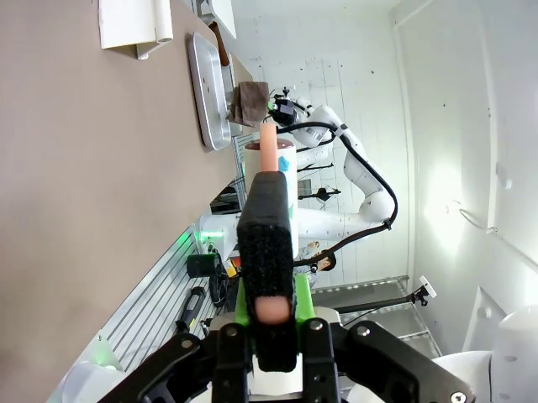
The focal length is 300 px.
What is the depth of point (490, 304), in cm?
219.9
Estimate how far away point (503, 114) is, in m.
1.722
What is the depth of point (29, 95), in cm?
21.8
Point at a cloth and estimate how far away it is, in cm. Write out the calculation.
Pixel: (250, 96)
Opposite edges: (232, 99), (267, 106)
Size in the image = sqrt((267 - 232)**2 + (106 - 99)**2) = 36 px
Real size ~ 11.1 cm
Distance from the camera = focal length * real size / size in the image = 300 * 11.1 / 36 = 92.5 cm
